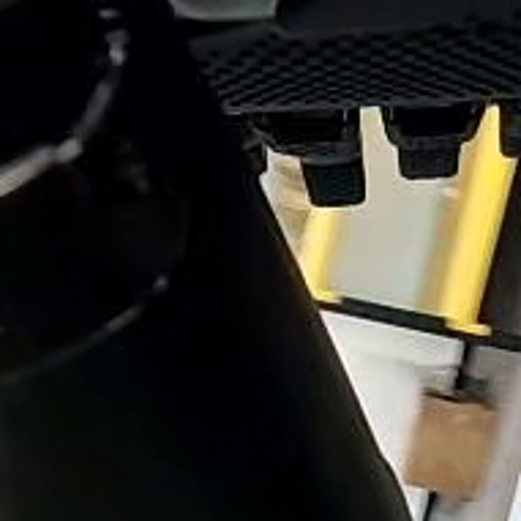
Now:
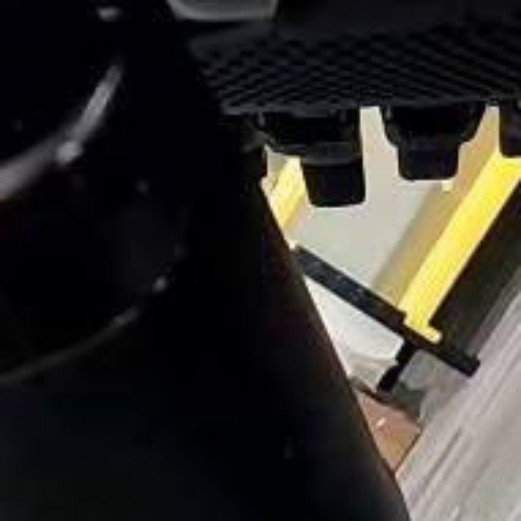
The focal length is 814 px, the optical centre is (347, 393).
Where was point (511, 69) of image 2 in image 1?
on the gripper
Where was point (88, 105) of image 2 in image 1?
on the gripper
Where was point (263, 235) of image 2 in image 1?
on the gripper
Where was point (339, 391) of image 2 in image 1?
on the gripper
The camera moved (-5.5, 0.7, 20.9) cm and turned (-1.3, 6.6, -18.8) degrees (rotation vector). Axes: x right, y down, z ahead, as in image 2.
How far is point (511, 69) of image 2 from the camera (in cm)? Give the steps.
Same point in image 1: it moves with the camera, so can't triangulate
Depth by eye: about 7.2 cm
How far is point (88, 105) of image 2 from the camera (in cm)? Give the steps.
Same point in image 1: it moves with the camera, so can't triangulate
Depth by eye: about 5.2 cm
